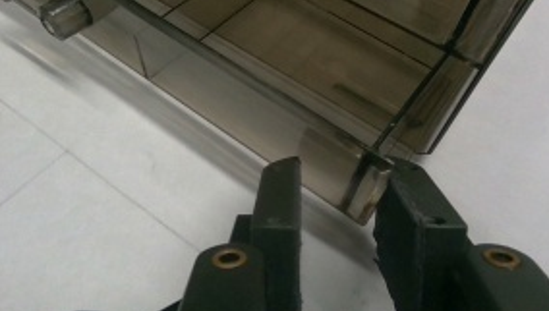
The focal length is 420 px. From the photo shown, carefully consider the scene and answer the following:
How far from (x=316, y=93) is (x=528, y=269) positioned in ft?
0.297

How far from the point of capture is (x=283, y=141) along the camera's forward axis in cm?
9.3

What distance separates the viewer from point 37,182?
11.8 cm

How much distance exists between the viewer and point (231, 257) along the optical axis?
2.55 inches

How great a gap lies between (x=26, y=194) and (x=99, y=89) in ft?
0.127

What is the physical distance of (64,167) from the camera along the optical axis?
12.1cm

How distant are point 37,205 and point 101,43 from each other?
57mm

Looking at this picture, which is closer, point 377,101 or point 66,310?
point 66,310

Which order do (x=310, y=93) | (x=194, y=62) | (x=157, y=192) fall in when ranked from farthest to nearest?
(x=310, y=93) → (x=157, y=192) → (x=194, y=62)

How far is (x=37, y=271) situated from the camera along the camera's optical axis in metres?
0.106

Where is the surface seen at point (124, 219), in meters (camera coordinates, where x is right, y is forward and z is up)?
(-0.040, 0.114, -0.017)

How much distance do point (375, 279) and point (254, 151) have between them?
0.159 ft

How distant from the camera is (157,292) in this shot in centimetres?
10.4

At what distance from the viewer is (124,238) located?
0.111 meters

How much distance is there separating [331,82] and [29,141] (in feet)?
0.309

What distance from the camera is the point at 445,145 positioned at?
13.1 centimetres

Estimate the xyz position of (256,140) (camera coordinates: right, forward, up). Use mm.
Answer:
(-4, 103, 4)

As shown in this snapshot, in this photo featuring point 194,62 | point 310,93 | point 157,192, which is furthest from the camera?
point 310,93

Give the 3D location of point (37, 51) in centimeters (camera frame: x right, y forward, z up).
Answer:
(-7.8, 14.4, 3.4)

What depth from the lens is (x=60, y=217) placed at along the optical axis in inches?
4.46

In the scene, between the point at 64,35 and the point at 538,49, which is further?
the point at 538,49

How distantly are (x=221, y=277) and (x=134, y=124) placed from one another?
0.270 ft

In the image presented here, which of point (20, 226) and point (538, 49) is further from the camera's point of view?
point (538, 49)
